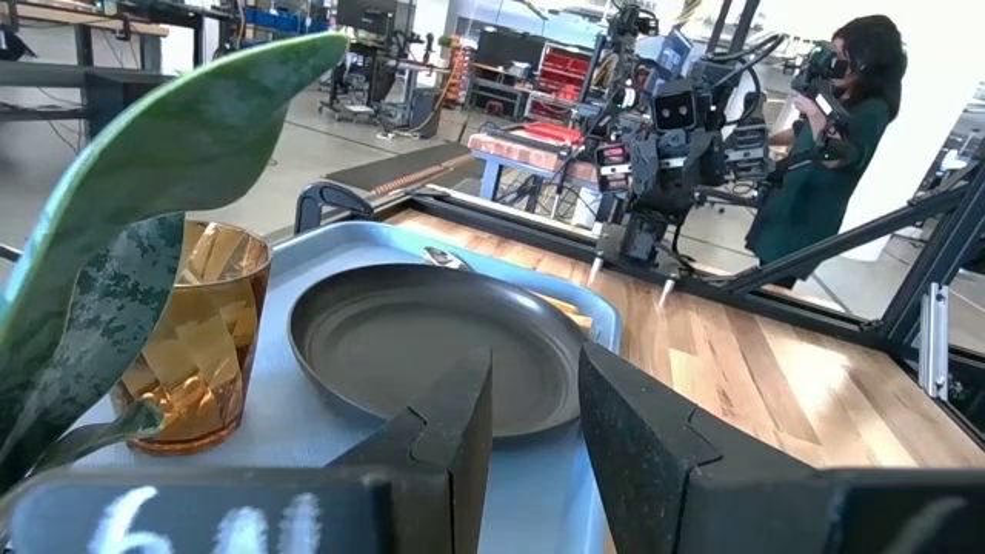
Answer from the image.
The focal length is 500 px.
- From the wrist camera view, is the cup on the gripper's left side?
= yes
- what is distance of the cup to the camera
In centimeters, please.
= 25.5
